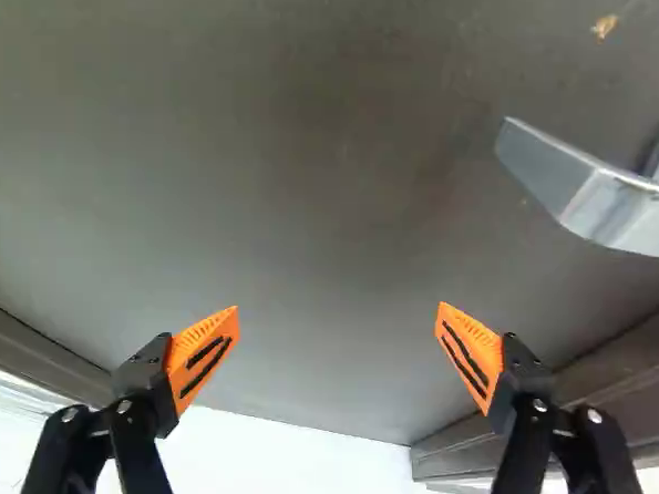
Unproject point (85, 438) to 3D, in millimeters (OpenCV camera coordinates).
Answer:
(-92, 72, 96)

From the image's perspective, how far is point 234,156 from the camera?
15.7 centimetres

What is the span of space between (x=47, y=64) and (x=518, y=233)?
283mm

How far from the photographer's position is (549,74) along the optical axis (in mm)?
105

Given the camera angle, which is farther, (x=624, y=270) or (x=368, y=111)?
(x=624, y=270)

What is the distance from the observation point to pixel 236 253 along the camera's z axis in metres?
0.223

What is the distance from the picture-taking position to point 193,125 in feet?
0.485

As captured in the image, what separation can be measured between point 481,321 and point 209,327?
0.743 ft

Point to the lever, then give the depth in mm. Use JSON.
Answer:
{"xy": [599, 189], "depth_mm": 76}

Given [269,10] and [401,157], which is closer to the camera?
[269,10]

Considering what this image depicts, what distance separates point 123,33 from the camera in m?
0.121

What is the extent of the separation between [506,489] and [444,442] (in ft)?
2.003

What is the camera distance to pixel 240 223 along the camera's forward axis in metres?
0.197

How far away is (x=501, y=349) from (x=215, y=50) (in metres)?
0.190

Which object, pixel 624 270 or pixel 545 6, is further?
pixel 624 270

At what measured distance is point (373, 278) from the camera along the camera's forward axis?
0.218m

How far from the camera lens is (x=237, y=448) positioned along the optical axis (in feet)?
2.670

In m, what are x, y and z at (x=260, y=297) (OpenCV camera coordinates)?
(-0.070, 0.052, 0.270)
